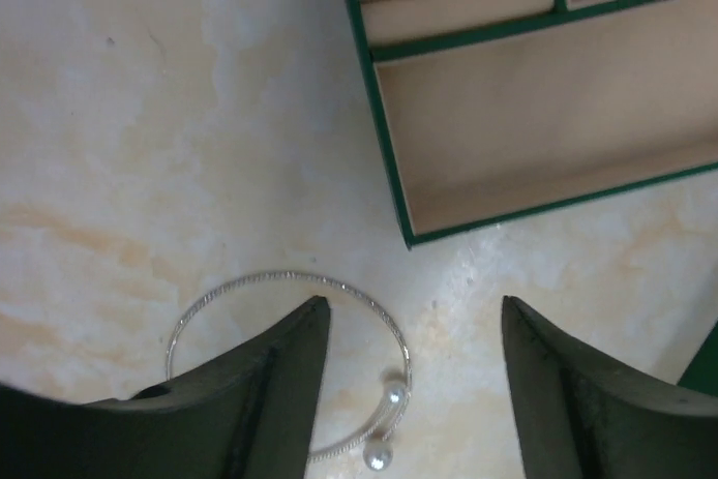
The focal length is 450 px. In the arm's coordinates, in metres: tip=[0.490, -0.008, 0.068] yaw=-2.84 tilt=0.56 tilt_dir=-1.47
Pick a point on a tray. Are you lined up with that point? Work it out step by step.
Tray: at (568, 103)
Spot straight below the gripper: (399, 257)
Offset right in the picture ~ 0.069 m
Offset up in the picture ~ 0.063 m
Picture right, in the arm's axes = (cos(yaw), sin(yaw)) = (cos(-2.84), sin(-2.84)) = (-0.955, -0.297)
Picture up, in the arm's axes = (-sin(yaw), cos(yaw)) = (0.297, -0.955)
Move = offset right * picture right + offset up * picture up = 0.069 * (-0.955, -0.297) + 0.063 * (0.297, -0.955) = (-0.047, -0.081) m
Goal = tip + move = (0.490, -0.008) + (-0.047, -0.081) = (0.443, -0.089) m
Distance to move = sqrt((-0.047)**2 + (-0.081)**2) = 0.094 m
Lined up (within 0.02 m)? 0.094 >= 0.02, so no
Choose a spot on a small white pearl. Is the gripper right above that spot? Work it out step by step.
Small white pearl: at (394, 392)
Spot straight below the gripper: (399, 257)
Offset right in the picture ~ -0.003 m
Offset up in the picture ~ -0.070 m
Picture right, in the arm's axes = (cos(yaw), sin(yaw)) = (cos(-2.84), sin(-2.84)) = (-0.955, -0.297)
Picture up, in the arm's axes = (-sin(yaw), cos(yaw)) = (0.297, -0.955)
Move = offset right * picture right + offset up * picture up = -0.003 * (-0.955, -0.297) + (-0.070) * (0.297, -0.955) = (-0.018, 0.068) m
Goal = tip + move = (0.490, -0.008) + (-0.018, 0.068) = (0.472, 0.060) m
Distance to move = sqrt((-0.018)**2 + 0.068**2) = 0.070 m
Lined up (within 0.02 m)? 0.070 >= 0.02, so no
